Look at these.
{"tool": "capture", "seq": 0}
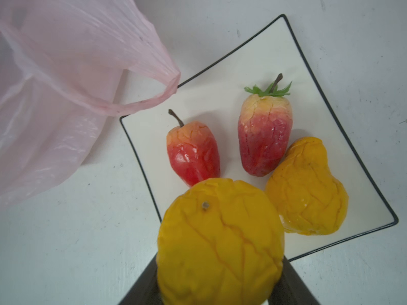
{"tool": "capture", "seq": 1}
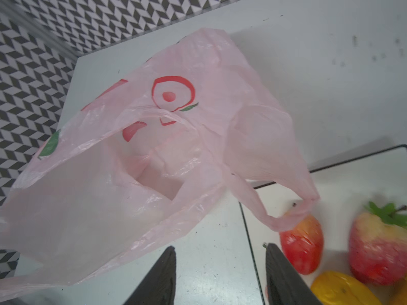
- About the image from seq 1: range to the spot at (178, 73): 24 centimetres
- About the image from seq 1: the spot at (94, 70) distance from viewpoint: 53 centimetres
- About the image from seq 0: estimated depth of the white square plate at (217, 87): 21 centimetres
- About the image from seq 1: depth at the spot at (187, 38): 26 centimetres
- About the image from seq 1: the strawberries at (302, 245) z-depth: 19 centimetres
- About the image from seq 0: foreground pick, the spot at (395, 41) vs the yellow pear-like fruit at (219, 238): The yellow pear-like fruit at (219, 238)
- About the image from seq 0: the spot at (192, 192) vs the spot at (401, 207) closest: The spot at (192, 192)
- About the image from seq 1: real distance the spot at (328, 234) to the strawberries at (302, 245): 6 centimetres
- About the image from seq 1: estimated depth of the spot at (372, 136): 23 centimetres
